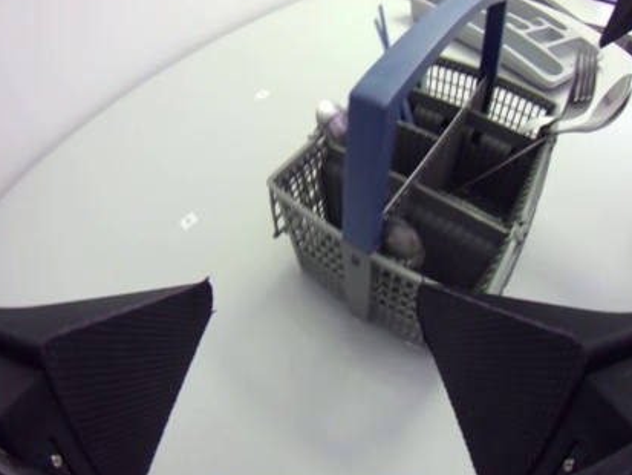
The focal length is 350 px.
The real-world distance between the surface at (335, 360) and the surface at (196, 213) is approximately 0.21 metres.
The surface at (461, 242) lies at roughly 0.21 metres from the camera.
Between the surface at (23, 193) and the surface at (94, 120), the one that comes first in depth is the surface at (23, 193).
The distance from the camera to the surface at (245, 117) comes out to 0.45 metres.
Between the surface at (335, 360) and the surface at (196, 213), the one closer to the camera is the surface at (335, 360).
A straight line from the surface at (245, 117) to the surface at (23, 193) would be 0.41 metres long.
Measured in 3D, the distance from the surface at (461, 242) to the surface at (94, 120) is 0.62 metres.
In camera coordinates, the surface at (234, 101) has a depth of 0.47 metres.
